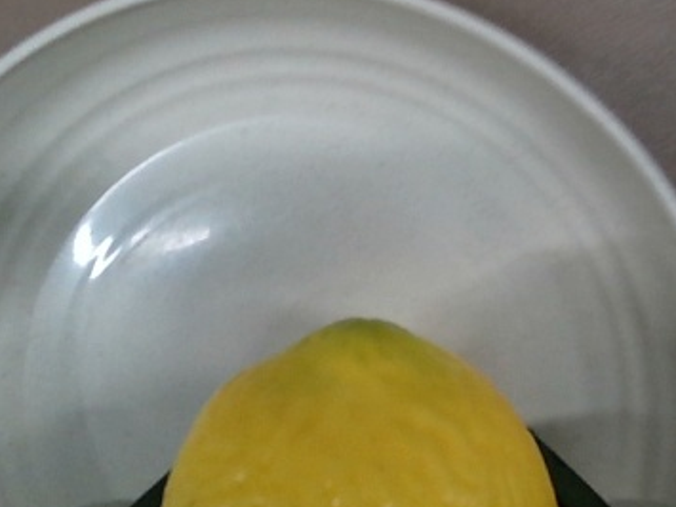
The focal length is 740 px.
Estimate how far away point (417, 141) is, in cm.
15.9
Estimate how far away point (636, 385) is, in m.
0.154
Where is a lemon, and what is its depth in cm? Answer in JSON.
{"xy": [357, 485], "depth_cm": 10.3}
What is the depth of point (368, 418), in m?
0.110
